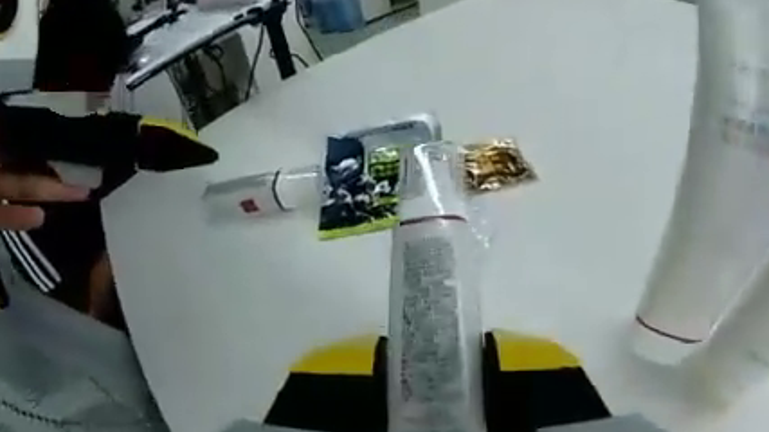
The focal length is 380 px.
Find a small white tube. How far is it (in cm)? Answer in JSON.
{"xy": [436, 429], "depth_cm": 8.1}
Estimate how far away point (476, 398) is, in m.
0.087
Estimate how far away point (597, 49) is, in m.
0.516
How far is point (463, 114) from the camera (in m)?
0.401
